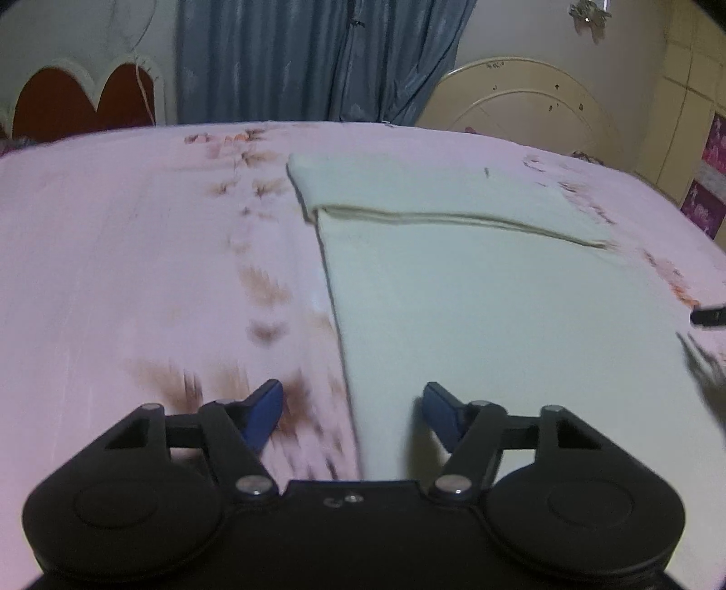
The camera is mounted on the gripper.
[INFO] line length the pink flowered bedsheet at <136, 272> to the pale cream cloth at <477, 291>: 10.5 inches
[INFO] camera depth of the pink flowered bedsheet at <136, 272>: 8.6 inches
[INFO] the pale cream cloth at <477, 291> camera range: 10.0 inches
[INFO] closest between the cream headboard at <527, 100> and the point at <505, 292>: the point at <505, 292>
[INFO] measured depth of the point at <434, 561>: 1.6 inches
